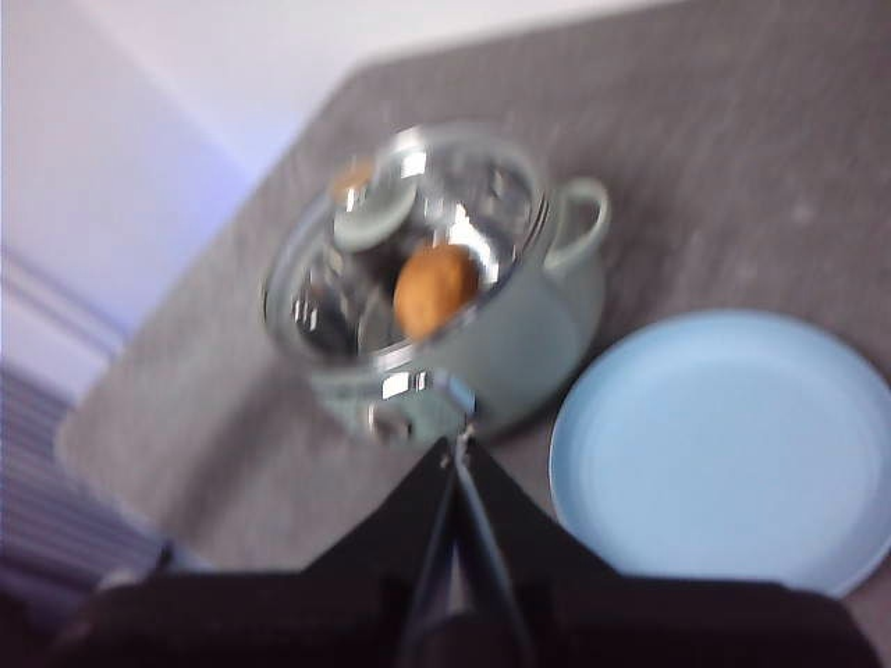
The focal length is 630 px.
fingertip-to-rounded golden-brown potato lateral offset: 13 millimetres left
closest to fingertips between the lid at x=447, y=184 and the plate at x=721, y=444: the plate
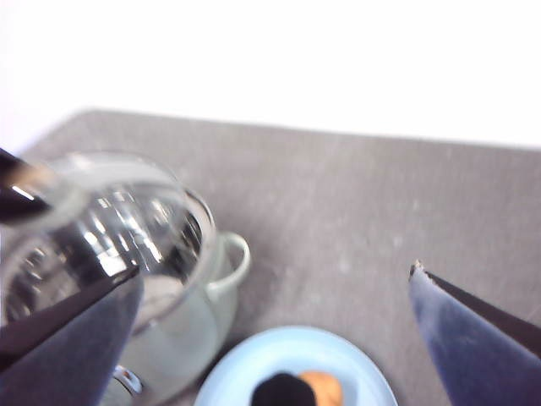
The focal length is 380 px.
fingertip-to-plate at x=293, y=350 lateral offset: 19 millimetres right
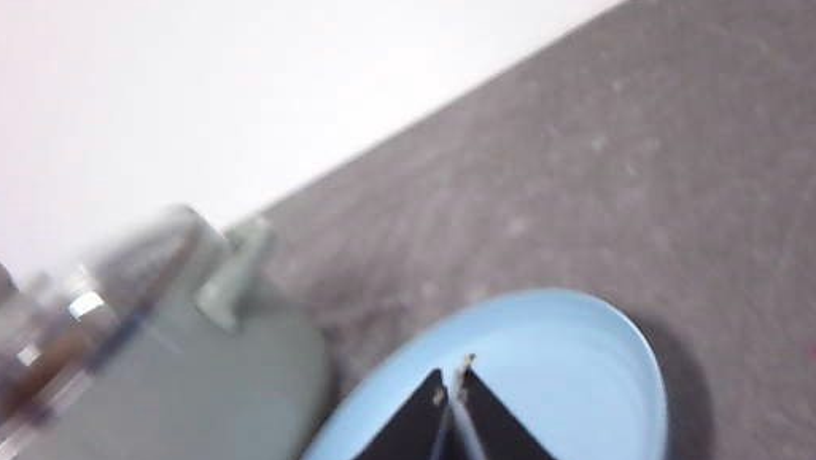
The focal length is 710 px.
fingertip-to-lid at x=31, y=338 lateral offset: 236 millimetres left
